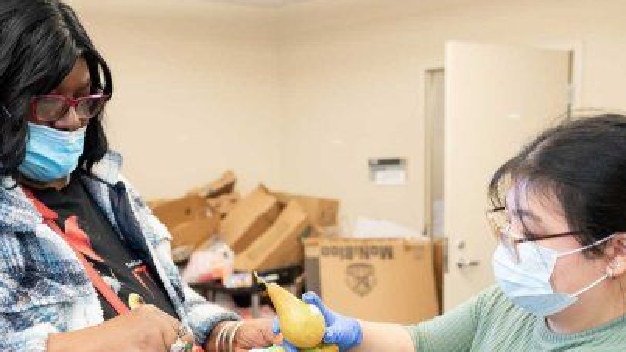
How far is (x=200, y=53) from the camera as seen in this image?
4328 mm

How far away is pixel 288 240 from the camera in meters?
3.72

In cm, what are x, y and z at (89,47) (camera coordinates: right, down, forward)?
(-42, -24, 109)

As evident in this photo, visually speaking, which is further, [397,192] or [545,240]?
[397,192]

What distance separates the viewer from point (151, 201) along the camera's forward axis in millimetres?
3862

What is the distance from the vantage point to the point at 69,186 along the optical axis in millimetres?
1182

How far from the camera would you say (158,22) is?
406 centimetres

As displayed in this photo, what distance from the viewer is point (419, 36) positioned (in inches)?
158

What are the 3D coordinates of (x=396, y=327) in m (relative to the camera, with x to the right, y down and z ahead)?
(0.18, 0.32, 1.27)

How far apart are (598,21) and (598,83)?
1.06ft

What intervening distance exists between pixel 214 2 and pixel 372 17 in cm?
113

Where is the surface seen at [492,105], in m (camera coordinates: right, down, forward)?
(0.89, -0.35, 3.08)

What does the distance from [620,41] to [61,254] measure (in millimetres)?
3169

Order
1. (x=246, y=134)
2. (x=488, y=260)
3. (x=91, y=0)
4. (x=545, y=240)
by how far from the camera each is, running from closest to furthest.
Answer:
1. (x=545, y=240)
2. (x=488, y=260)
3. (x=91, y=0)
4. (x=246, y=134)

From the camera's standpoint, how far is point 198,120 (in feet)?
14.2

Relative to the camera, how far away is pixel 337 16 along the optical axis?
440cm

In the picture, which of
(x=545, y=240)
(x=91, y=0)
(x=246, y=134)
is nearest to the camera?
(x=545, y=240)

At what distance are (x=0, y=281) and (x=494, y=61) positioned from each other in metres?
2.73

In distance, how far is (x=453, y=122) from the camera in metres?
2.95

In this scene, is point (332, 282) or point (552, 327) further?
point (332, 282)

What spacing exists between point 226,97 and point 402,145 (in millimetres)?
1364

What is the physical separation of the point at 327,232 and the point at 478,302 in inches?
118
